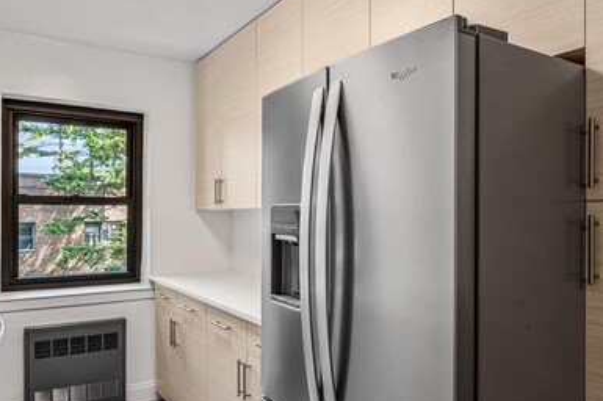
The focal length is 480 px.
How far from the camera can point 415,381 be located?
1.05 meters

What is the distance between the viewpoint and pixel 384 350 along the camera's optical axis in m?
1.12

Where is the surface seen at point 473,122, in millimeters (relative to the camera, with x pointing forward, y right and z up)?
(1037, 356, 161)

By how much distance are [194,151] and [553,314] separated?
9.18 feet

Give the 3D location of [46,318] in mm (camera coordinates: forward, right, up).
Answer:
(2857, -1615, -747)

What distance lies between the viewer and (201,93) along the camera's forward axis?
343 centimetres

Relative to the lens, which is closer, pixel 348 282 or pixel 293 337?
pixel 348 282

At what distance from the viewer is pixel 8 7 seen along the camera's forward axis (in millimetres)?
2479

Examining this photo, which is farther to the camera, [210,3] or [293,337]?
[210,3]

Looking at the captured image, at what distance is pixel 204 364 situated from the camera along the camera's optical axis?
249 centimetres

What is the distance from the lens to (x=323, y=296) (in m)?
1.23

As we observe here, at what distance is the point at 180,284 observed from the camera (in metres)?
2.89

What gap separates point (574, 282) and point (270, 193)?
890 millimetres

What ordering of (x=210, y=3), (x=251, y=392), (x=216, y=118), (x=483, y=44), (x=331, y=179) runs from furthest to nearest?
(x=216, y=118) → (x=210, y=3) → (x=251, y=392) → (x=331, y=179) → (x=483, y=44)

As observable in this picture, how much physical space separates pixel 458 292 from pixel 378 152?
372 mm

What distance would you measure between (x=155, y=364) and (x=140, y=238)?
35.4 inches

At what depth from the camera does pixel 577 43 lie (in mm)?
1290

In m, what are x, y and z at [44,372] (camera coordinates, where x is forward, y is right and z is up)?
(2.78, -1.59, -1.06)

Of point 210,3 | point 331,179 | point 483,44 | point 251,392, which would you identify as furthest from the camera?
point 210,3

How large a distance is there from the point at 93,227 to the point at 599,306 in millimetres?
2997

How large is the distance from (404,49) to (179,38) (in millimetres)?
2252

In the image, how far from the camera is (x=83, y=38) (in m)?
2.96
